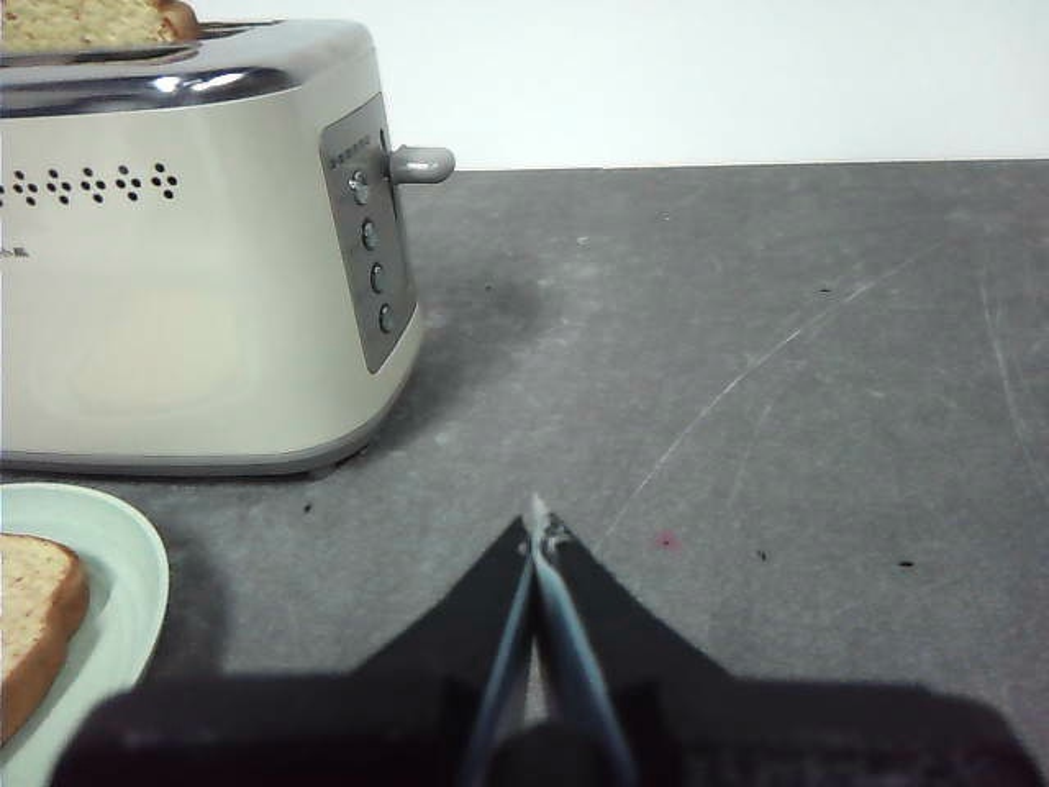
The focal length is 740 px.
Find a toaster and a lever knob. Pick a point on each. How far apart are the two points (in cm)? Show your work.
Toaster: pixel (182, 246), depth ≈ 27.8 cm
Lever knob: pixel (418, 161), depth ≈ 34.4 cm
Difference in the image plane ≈ 9.4 cm
Depth difference = 34.4 - 27.8 = 6.6 cm
Total distance = √(difference in the image plane² + depth difference²) = √(9.4² + 6.6²) = 11.5 cm
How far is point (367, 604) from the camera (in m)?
0.28
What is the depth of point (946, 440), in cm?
34.5
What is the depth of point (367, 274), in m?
0.33
